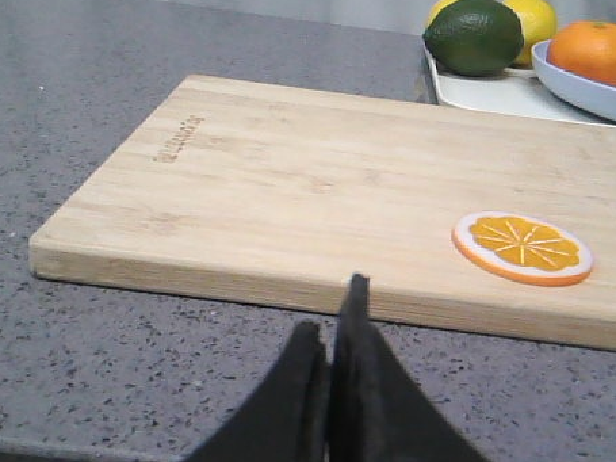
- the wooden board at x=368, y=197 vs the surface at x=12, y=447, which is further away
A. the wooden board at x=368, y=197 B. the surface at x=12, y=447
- A
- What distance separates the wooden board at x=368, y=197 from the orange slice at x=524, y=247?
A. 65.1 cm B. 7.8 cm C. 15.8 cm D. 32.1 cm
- B
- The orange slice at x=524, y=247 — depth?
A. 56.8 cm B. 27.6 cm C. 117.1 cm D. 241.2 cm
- B
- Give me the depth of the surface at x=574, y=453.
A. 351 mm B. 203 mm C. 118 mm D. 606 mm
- B
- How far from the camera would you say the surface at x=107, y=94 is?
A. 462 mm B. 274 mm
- A
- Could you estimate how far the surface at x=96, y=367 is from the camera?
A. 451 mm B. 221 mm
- B
